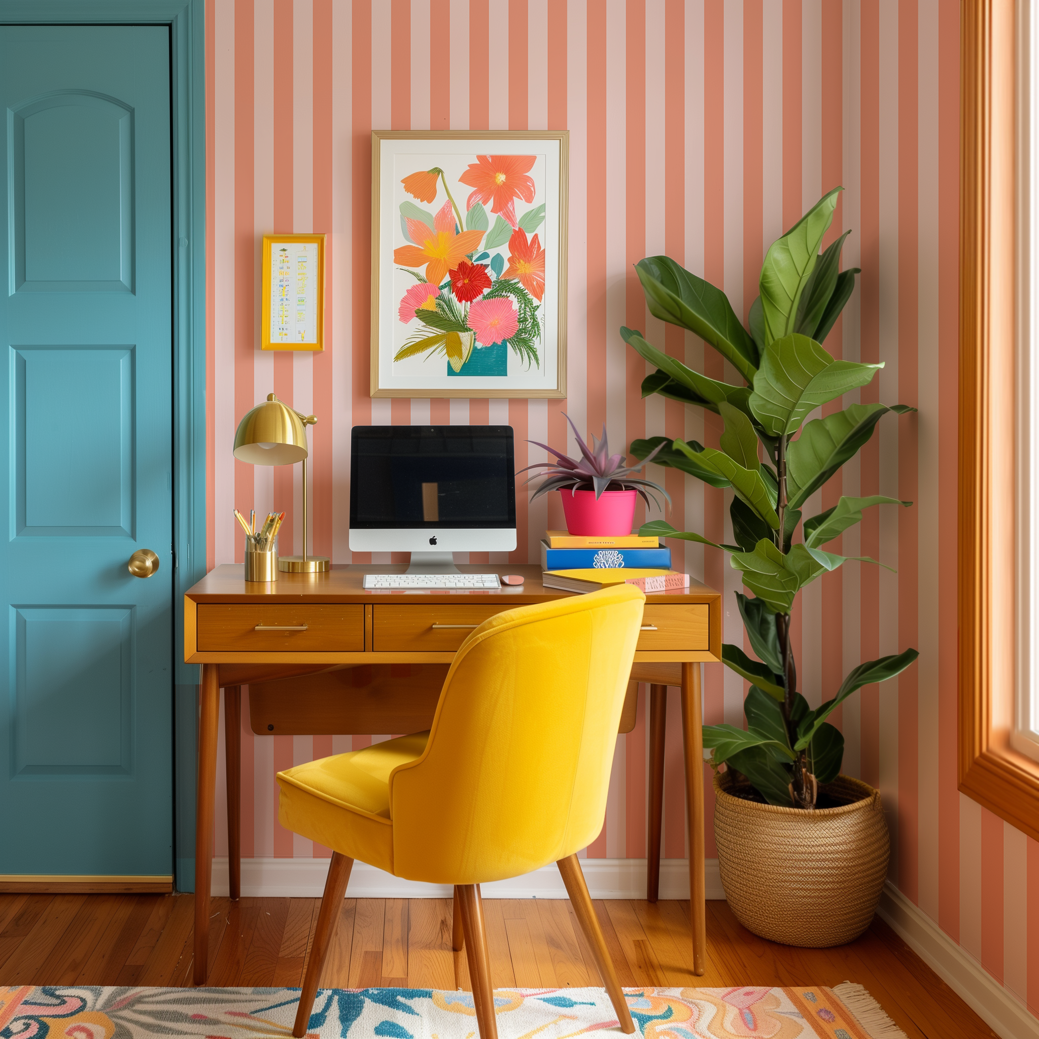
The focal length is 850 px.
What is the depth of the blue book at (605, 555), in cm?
194.5
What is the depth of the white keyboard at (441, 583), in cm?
190.4
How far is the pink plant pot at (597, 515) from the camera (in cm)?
204.7
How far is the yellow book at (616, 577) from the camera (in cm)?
186.5
